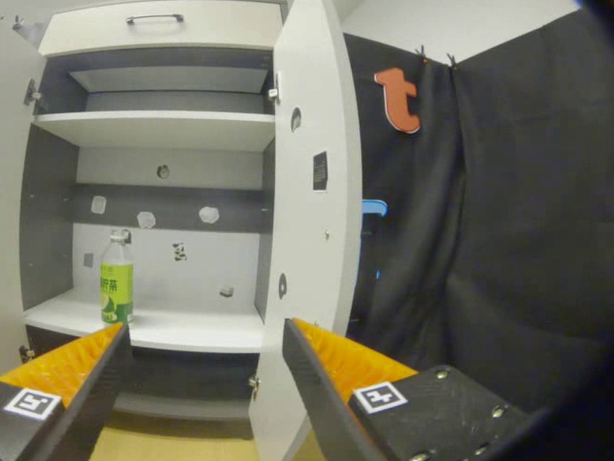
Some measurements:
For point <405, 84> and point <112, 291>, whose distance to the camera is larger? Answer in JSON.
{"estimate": "point <405, 84>"}
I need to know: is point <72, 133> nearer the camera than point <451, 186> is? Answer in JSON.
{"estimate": true}
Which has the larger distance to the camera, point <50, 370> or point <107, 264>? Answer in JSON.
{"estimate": "point <107, 264>"}
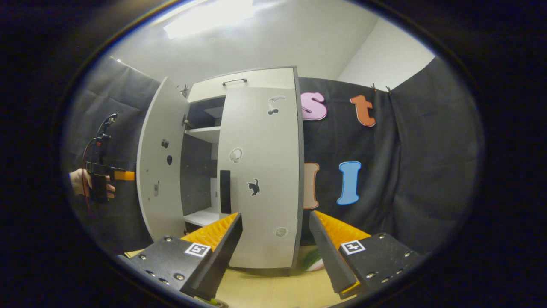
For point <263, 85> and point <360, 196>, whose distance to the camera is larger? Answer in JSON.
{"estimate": "point <360, 196>"}
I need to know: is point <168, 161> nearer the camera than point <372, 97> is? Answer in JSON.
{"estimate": true}
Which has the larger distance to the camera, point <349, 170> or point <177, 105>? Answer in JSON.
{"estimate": "point <349, 170>"}
